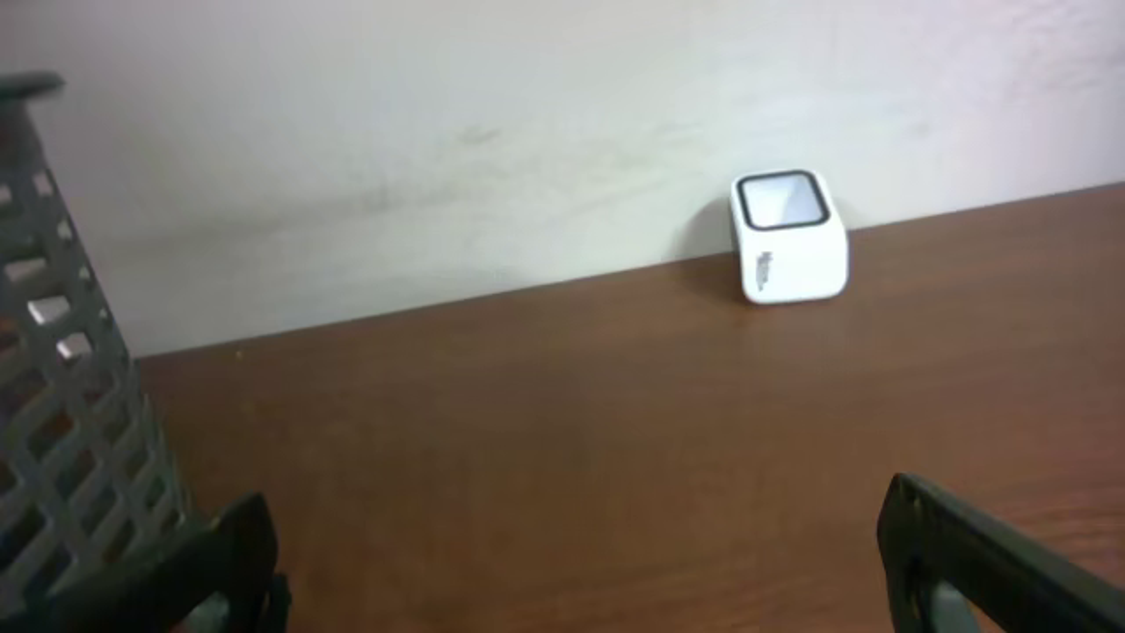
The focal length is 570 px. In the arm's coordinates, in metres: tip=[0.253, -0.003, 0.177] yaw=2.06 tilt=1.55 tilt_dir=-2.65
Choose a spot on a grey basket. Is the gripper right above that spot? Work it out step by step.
Grey basket: pixel (92, 489)
Where the gripper would land: below the image
Gap right in the image ≈ -0.230 m
Gap up in the image ≈ 0.124 m
Image right, in the arm's axes = (cos(yaw), sin(yaw)) = (cos(2.06), sin(2.06)) = (-0.470, 0.883)
Image up, in the arm's axes = (-sin(yaw), cos(yaw)) = (-0.883, -0.470)
Move = gap right × image right + gap up × image up = -0.230 × (-0.470, 0.883) + 0.124 × (-0.883, -0.470) = (-0.001, -0.261) m
Goal = tip + move = (0.253, -0.003) + (-0.001, -0.261) = (0.252, -0.264) m
Distance to move = √((-0.001)² + (-0.261)²) = 0.261 m
Lined up (within 0.02 m)? 0.261 ≥ 0.02, so no
